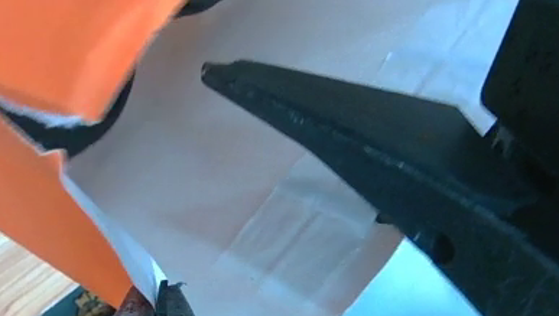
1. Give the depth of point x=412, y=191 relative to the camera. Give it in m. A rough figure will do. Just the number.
0.15
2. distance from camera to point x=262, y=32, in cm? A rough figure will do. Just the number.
26
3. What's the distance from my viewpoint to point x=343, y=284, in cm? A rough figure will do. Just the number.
19
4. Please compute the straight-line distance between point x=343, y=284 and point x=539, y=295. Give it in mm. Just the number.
74
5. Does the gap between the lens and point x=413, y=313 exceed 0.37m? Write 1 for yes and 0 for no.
1
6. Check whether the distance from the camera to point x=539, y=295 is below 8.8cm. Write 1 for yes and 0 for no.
0
